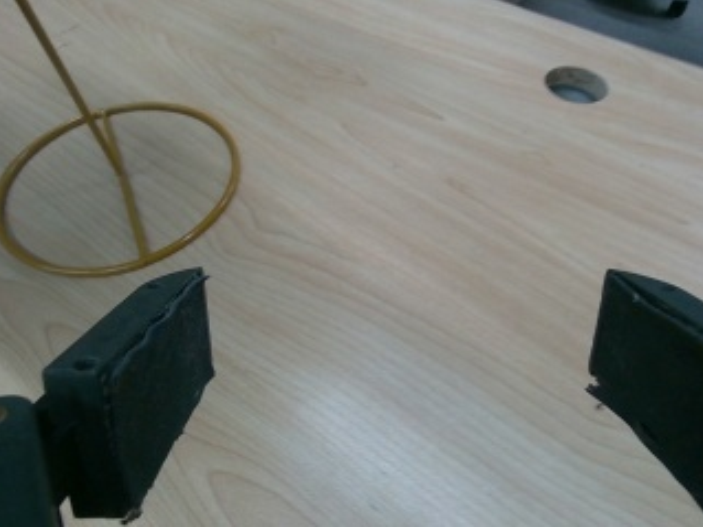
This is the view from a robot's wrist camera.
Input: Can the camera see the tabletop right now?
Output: Yes
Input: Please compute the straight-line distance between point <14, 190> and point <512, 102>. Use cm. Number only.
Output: 36.0
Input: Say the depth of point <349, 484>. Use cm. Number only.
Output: 21.2
